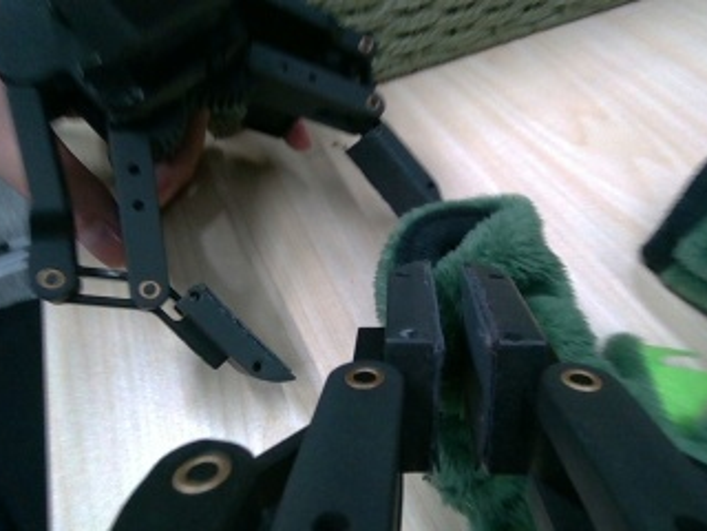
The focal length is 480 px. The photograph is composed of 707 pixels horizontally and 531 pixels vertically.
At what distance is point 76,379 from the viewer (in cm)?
18.0

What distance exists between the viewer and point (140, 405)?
0.169 meters

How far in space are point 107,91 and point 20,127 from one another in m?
0.023

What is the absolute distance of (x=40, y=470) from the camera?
9.63 inches

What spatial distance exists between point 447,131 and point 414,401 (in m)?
0.181

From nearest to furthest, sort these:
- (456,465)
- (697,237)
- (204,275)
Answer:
(456,465) → (697,237) → (204,275)

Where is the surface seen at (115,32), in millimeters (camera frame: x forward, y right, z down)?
(129, -61, -60)

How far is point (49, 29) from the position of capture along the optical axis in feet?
0.441

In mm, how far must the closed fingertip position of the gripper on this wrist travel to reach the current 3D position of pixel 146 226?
83

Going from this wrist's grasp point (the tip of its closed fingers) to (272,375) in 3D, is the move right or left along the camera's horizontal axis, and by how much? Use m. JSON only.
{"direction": "left", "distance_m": 0.043}

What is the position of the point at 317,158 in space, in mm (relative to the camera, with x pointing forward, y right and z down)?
(232, -17, -51)

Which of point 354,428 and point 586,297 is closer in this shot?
point 354,428

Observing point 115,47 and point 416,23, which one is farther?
point 416,23

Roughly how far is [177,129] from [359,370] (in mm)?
113

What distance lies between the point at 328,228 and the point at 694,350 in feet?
0.463

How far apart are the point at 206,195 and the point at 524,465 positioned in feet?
0.627

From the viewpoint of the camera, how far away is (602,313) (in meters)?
0.160

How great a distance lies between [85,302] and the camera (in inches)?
5.40

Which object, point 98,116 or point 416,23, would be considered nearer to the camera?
point 98,116

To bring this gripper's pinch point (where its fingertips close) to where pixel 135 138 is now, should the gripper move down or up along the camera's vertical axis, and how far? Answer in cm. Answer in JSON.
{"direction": "up", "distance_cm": 4.3}

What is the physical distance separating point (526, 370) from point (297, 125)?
147 millimetres

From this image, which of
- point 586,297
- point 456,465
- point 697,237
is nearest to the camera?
point 456,465

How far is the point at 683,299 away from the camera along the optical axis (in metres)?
0.158

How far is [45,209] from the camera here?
0.431 feet

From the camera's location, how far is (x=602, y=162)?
20.2 cm

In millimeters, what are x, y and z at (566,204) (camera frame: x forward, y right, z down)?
(191, 88, -25)

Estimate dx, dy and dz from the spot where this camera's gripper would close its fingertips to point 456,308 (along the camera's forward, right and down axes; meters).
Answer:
(-0.008, 0.003, 0.003)
